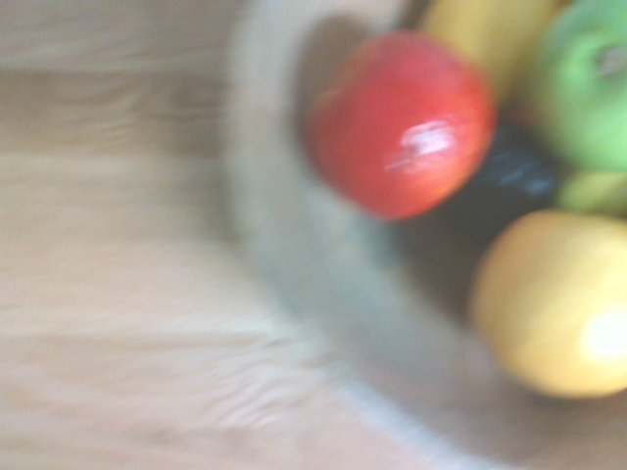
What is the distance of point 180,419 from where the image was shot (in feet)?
1.095

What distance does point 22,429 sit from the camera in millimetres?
329

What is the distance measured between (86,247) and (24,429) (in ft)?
0.347

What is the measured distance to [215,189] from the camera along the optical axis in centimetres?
33.1

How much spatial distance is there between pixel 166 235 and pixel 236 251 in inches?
1.57

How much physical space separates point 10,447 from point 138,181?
0.163 metres

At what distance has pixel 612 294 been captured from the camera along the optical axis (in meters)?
0.232

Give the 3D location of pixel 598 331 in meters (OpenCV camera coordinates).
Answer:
(0.110, 0.040, 0.234)

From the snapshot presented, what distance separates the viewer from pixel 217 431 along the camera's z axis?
0.335m

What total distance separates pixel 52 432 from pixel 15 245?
10.5cm

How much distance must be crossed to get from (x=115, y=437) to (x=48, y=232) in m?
0.119

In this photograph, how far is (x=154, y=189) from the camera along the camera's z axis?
33.0 centimetres

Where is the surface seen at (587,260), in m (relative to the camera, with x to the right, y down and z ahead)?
(0.107, 0.012, 0.236)

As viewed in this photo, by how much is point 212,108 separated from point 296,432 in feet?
0.618

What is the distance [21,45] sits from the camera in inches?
12.83

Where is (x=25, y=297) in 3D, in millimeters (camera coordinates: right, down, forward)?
(-159, 37, 330)

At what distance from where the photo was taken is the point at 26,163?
1.077 ft

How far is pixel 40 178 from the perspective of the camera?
32.8 cm
